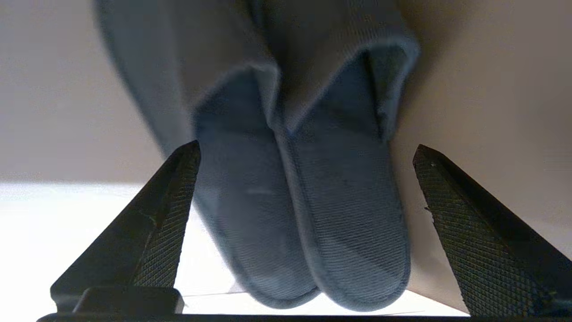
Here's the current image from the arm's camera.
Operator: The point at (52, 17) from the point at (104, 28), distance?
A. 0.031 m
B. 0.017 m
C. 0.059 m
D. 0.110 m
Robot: A
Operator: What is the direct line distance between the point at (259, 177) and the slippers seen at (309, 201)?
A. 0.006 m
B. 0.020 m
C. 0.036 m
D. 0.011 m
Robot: C
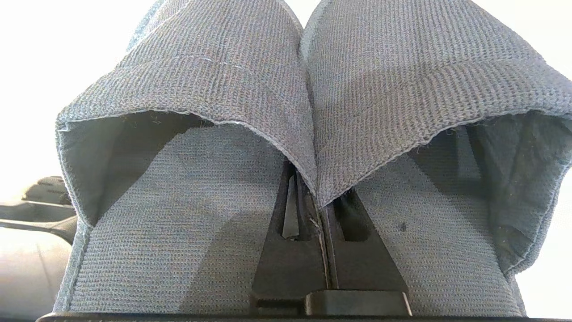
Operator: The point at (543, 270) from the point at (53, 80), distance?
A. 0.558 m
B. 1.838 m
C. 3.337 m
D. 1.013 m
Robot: D
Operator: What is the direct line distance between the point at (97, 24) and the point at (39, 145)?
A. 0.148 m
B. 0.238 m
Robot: B
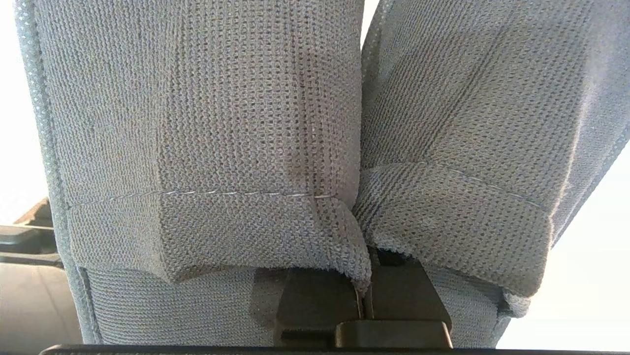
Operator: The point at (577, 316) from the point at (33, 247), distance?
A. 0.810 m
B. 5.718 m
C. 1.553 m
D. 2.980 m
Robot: A
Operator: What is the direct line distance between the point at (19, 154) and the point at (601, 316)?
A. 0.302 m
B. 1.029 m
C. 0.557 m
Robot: B
